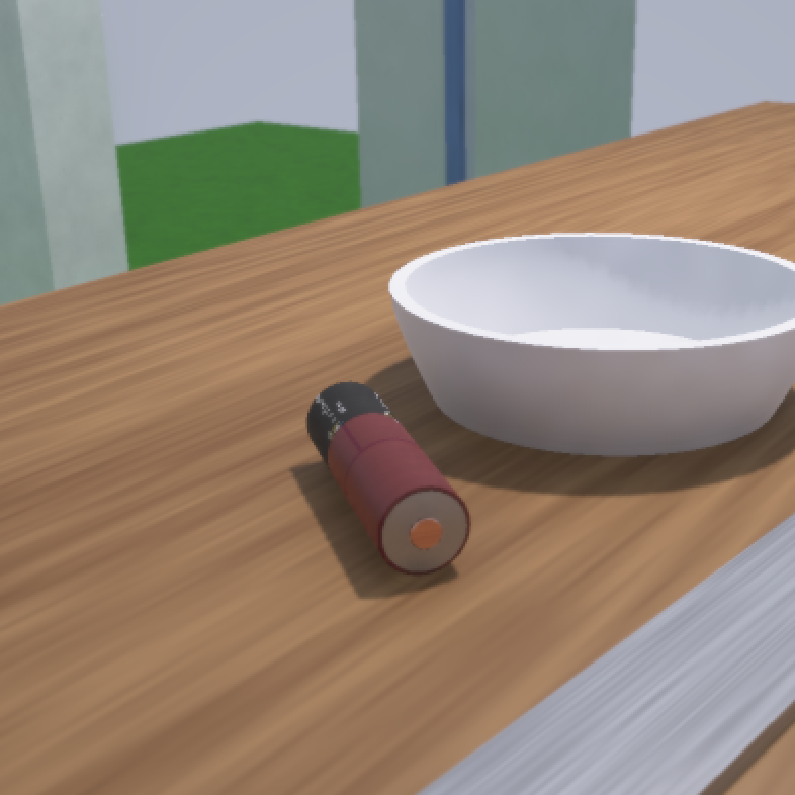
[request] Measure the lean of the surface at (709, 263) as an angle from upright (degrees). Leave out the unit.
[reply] 14
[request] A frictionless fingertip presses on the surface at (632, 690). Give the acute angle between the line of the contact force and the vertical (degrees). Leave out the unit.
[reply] 0
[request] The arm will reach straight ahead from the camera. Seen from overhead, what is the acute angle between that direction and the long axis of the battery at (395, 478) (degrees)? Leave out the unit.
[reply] 16
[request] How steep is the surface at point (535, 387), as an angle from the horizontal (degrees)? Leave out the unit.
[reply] 71
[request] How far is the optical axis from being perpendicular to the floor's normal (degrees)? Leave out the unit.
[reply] 20
